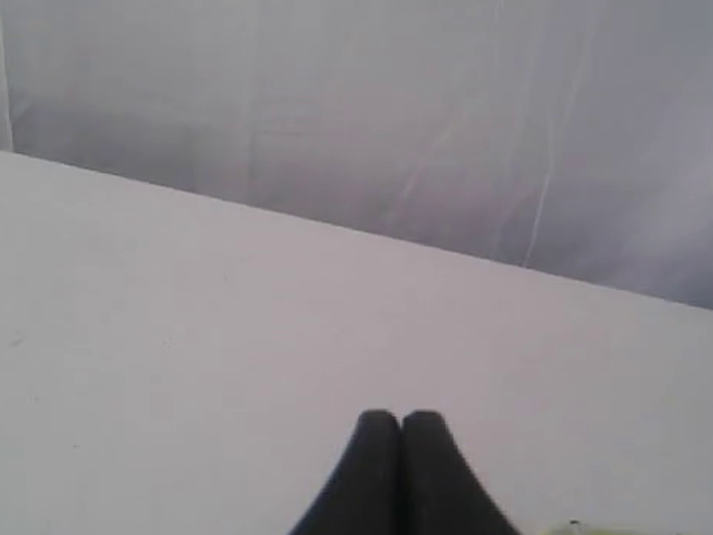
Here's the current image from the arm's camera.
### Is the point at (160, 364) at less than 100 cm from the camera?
yes

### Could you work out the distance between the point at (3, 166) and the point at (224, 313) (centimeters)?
~33.5 cm

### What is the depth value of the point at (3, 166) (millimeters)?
~767 mm

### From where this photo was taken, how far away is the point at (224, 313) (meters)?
~0.588 m

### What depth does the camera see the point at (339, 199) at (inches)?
~31.9 in

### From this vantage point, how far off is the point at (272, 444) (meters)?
~0.459 m

